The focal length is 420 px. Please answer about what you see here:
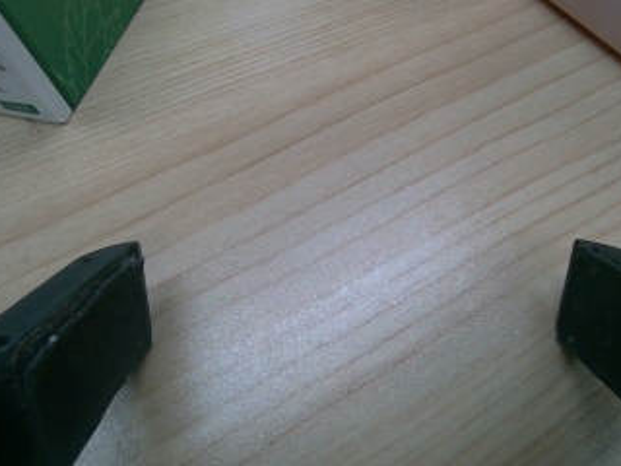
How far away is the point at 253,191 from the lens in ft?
0.37

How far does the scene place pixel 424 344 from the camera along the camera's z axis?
0.10 metres

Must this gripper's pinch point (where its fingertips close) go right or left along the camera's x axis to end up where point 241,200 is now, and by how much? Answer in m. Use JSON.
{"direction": "left", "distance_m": 0.027}

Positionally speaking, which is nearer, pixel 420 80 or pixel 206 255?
pixel 206 255

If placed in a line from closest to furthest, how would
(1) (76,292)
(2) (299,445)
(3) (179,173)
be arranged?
(1) (76,292)
(2) (299,445)
(3) (179,173)

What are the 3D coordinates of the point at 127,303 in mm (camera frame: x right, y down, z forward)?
(-33, 13, 75)

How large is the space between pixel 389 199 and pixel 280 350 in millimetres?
48

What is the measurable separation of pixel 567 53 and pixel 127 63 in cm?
14.2

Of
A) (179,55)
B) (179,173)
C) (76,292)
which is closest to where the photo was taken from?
(76,292)

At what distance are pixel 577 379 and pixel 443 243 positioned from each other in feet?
0.14

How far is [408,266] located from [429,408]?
0.107 feet

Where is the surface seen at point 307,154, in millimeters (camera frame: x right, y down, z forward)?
(-1, -22, 118)

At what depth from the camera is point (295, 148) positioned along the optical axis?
0.391 feet

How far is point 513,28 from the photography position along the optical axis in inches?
5.51

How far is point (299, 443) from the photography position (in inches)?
3.43

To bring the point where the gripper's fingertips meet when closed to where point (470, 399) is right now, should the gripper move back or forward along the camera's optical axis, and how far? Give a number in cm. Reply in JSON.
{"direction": "back", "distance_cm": 2.3}

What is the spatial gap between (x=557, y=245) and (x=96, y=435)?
0.382 feet

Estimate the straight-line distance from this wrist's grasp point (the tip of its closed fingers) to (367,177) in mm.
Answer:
23

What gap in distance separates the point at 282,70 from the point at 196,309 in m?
0.08

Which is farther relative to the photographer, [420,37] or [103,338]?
[420,37]

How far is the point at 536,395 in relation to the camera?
0.09 m

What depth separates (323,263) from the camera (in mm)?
104

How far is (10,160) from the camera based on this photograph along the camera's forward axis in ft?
0.39

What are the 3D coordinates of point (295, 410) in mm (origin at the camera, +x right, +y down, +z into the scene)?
(-3, 38, 90)

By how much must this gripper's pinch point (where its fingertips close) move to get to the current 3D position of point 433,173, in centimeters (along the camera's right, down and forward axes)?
(2.4, -2.4, 0.2)

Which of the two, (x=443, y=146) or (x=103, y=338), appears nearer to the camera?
(x=103, y=338)

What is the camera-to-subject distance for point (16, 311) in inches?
2.32
